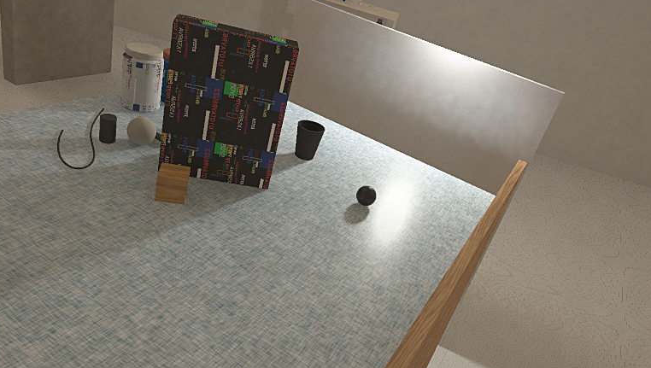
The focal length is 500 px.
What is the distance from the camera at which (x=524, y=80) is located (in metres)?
1.468

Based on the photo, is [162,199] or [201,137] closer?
[162,199]

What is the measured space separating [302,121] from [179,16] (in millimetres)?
392

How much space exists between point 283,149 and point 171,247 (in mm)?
466

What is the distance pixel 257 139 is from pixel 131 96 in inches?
15.11

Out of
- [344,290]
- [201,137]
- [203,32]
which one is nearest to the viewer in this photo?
[344,290]

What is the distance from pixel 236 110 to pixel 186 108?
0.290ft

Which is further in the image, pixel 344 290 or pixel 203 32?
pixel 203 32

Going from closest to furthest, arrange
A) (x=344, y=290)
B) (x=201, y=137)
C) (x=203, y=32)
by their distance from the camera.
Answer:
(x=344, y=290) → (x=203, y=32) → (x=201, y=137)

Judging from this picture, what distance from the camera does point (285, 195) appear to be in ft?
3.324

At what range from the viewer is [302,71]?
1.837 meters

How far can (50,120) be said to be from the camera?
1.041 m

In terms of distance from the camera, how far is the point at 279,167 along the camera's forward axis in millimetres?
1110

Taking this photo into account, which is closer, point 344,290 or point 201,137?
point 344,290

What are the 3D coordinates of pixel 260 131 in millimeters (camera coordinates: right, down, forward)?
(-124, -100, 950)

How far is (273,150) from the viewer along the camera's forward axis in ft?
3.192

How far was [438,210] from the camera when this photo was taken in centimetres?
112.0

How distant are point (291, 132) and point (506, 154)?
2.336 ft

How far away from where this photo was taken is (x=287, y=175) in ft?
3.569

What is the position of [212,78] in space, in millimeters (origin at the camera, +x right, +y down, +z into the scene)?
(-201, -187, 891)

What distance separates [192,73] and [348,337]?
0.521m

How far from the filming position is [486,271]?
244.9 cm

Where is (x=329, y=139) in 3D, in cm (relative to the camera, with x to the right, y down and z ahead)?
(1.0, -11.7, 131.8)
